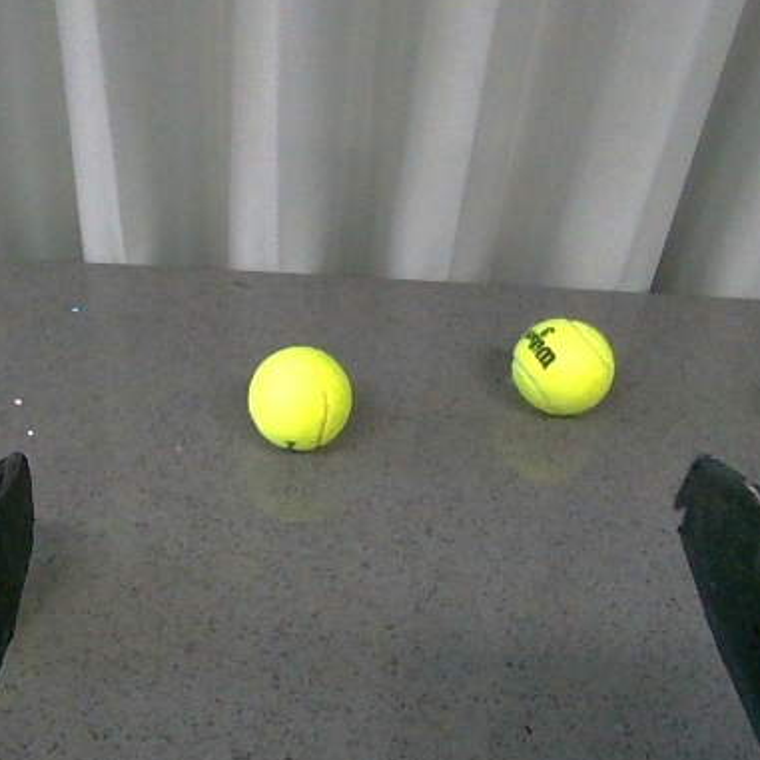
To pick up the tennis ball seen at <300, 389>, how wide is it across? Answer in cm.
6.7 centimetres
